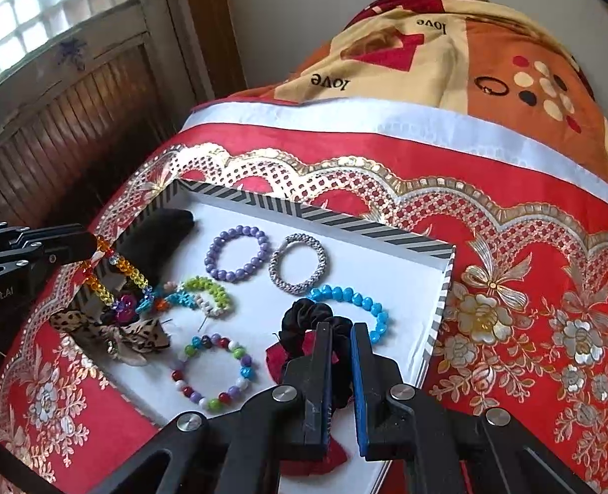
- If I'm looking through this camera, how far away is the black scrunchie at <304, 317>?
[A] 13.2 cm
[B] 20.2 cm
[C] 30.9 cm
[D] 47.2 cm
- [A] 13.2 cm
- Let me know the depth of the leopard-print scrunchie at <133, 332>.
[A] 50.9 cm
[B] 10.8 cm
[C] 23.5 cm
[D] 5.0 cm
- [C] 23.5 cm
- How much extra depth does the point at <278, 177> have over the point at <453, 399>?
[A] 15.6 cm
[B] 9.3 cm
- [A] 15.6 cm
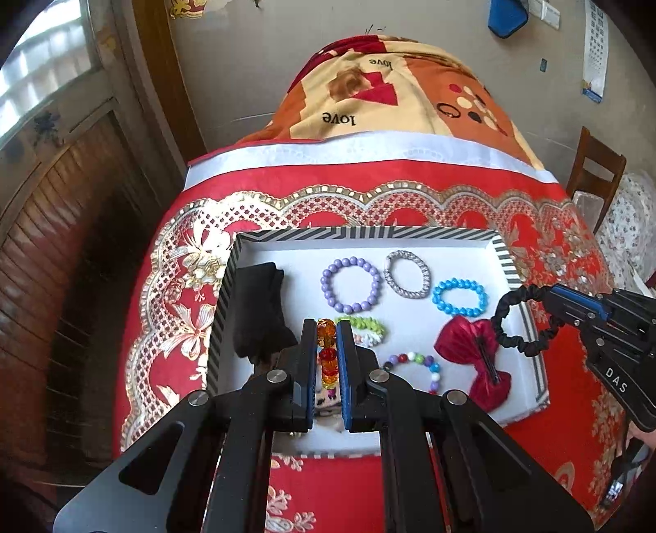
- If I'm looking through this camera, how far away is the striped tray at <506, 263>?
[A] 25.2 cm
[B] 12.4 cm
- [A] 25.2 cm
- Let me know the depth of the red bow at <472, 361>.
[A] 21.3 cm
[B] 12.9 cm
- [A] 21.3 cm
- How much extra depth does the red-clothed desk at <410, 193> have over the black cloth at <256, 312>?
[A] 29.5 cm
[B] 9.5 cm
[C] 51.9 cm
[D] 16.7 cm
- [B] 9.5 cm
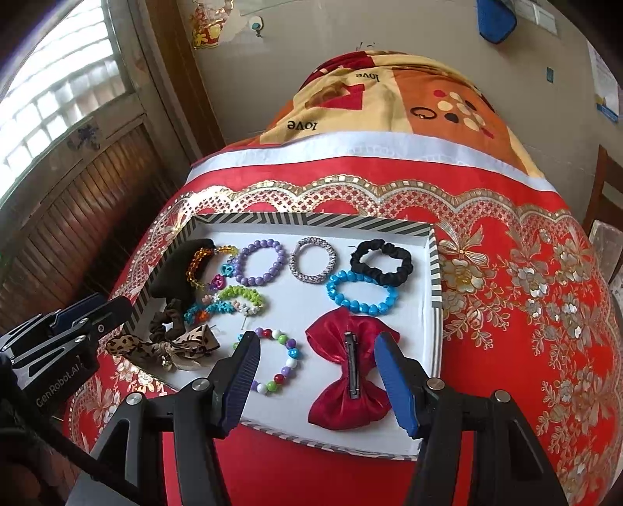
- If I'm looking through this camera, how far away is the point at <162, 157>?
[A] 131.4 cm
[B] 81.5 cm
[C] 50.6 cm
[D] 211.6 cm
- [C] 50.6 cm
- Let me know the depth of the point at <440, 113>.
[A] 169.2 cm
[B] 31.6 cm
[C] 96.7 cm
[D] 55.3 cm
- [B] 31.6 cm
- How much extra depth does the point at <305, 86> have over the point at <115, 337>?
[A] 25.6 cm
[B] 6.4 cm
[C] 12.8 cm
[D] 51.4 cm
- [A] 25.6 cm
